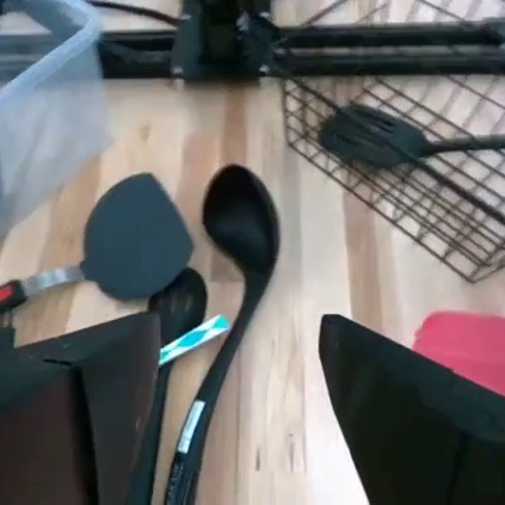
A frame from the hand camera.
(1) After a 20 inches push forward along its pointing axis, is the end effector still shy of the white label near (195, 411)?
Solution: No
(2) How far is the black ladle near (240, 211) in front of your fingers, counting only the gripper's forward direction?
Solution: ~32 centimetres
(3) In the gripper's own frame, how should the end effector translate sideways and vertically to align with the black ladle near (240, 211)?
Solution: 3 centimetres right, 6 centimetres down
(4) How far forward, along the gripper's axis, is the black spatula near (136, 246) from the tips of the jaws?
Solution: ~32 centimetres
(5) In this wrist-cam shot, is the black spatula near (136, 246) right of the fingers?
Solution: No
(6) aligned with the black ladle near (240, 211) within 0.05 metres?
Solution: No
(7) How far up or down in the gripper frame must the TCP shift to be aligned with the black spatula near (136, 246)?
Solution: 9 centimetres down
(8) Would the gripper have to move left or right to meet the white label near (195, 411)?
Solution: Left
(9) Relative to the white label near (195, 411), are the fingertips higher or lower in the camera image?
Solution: Higher
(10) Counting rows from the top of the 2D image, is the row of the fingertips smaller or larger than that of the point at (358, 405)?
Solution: Smaller
